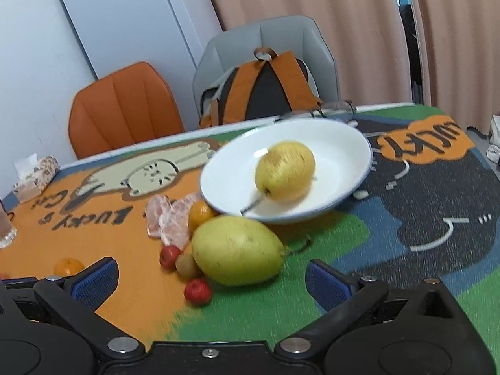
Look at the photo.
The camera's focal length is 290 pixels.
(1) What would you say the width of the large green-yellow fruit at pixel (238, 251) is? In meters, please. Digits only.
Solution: 0.081
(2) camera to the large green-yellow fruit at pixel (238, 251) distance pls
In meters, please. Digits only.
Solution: 0.227
